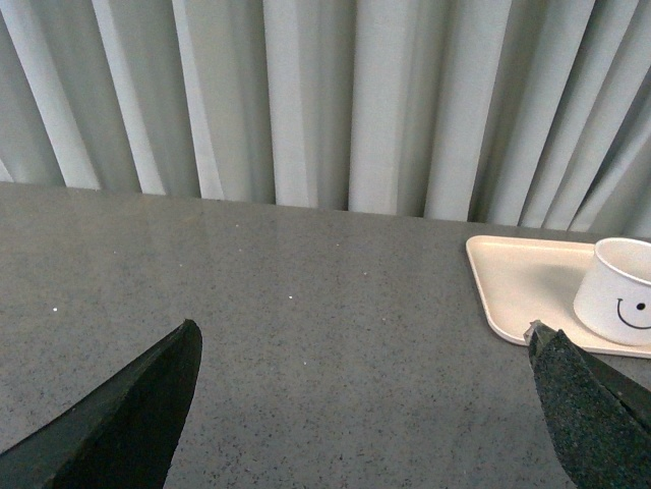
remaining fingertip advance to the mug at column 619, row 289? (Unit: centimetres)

25.1 cm

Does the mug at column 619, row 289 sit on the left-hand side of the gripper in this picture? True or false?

false

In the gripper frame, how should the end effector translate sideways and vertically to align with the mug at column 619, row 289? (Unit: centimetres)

right: 28.7 cm, down: 16.5 cm

